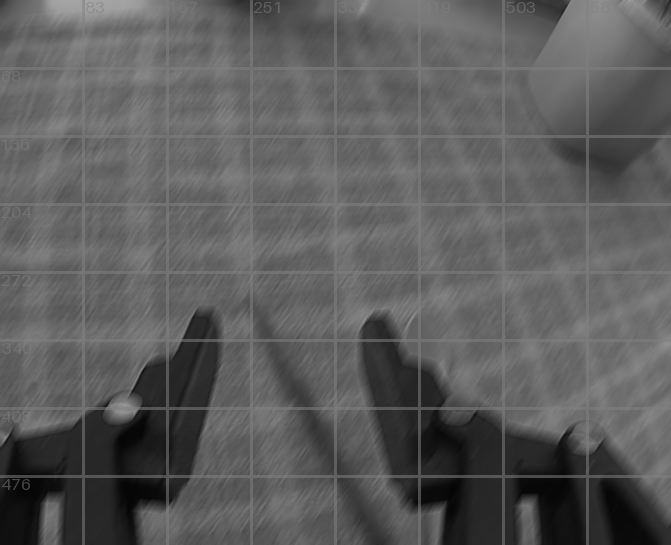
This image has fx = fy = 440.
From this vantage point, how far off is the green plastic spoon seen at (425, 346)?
Approx. 20.3 cm
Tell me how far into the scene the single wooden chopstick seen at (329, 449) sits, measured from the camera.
Approx. 17.6 cm
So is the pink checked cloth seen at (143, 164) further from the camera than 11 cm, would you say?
Yes
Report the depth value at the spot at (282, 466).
Approx. 16.8 cm
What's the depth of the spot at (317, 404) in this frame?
Approx. 18.3 cm
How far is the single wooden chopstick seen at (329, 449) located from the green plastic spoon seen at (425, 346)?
Approx. 6.5 cm
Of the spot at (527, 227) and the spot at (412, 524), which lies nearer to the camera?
The spot at (412, 524)
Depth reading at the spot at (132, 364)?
Approx. 16.6 cm
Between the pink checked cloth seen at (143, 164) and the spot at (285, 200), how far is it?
Approx. 7.6 cm
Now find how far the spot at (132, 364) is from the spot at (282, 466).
Approx. 7.4 cm
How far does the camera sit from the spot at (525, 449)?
Approx. 7.8 cm
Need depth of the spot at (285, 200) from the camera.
Approx. 21.9 cm
